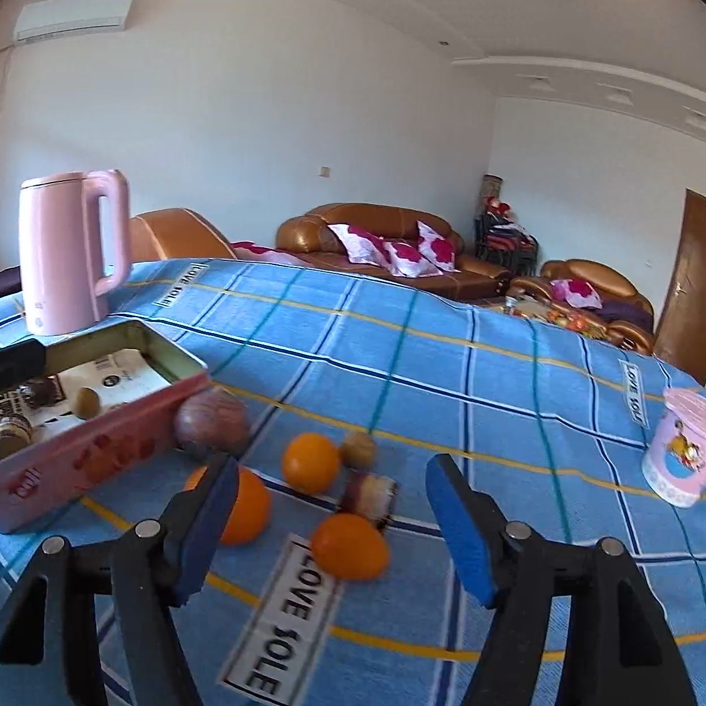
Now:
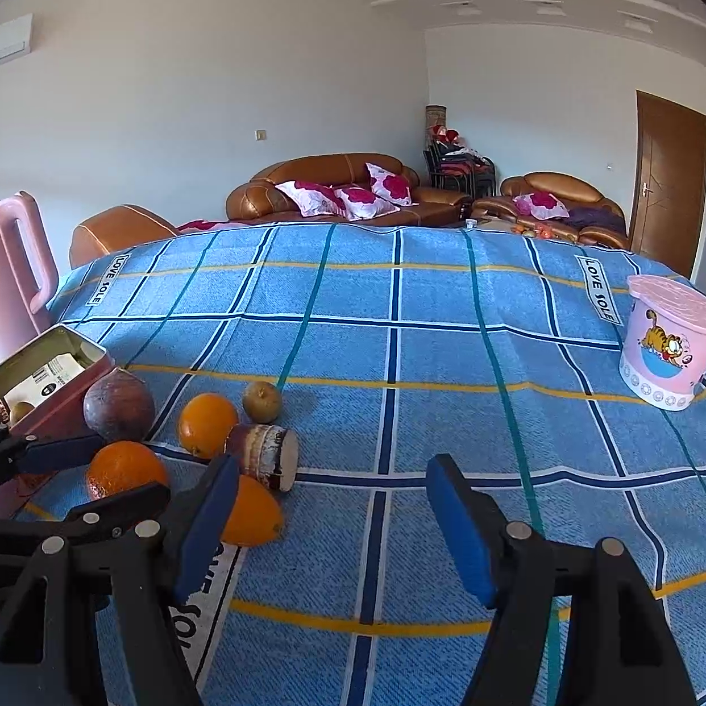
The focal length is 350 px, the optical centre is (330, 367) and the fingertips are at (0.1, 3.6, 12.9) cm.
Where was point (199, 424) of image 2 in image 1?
[308, 463]
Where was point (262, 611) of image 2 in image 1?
[359, 638]
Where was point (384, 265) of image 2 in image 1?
[460, 341]
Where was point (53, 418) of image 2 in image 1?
[139, 419]
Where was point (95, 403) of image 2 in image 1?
[199, 419]
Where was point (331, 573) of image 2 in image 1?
[420, 608]
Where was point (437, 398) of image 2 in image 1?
[502, 471]
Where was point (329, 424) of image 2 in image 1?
[415, 480]
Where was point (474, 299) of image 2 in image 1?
[533, 388]
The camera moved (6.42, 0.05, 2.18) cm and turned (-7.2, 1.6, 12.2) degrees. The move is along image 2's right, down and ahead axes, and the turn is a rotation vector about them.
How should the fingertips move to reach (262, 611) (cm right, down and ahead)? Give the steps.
Same point in image 1: (359, 638)
Lens distortion: too large to triangulate
Depth ~ 12.1 cm
Right of the camera ~ -2.9 cm
Down from the camera ~ 10.5 cm
Offset = (right, down, depth) - fingertips = (-2.9, 10.5, 12.1) - (0.1, 3.6, 12.9) = (-3.0, 6.9, -0.8) cm
Between the fingers? no
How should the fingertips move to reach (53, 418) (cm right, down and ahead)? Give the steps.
Same point in image 1: (139, 419)
Lens distortion: too large to triangulate
Depth ~ 17.8 cm
Right of the camera ~ -18.5 cm
Down from the camera ~ 3.4 cm
Offset = (right, down, depth) - fingertips = (-18.5, 3.4, 17.8) - (0.1, 3.6, 12.9) = (-18.6, -0.2, 4.9) cm
Between the fingers? no
